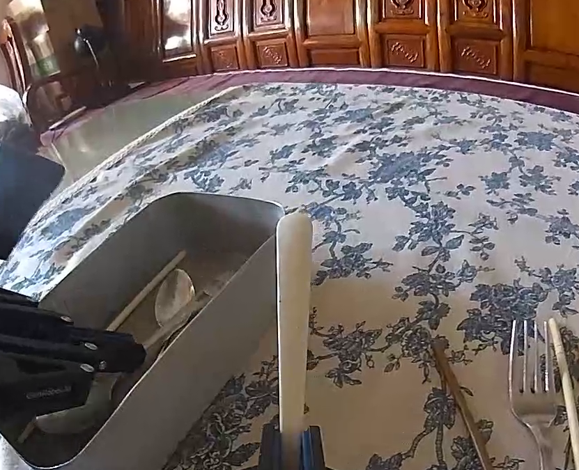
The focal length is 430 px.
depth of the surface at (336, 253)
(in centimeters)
31.4 centimeters
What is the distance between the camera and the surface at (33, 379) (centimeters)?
13.7 centimeters
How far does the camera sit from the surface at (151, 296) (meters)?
0.307 meters
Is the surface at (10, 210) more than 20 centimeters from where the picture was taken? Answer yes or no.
no
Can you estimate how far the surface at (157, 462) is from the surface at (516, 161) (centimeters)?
41.8 centimeters
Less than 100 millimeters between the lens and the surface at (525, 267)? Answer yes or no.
no
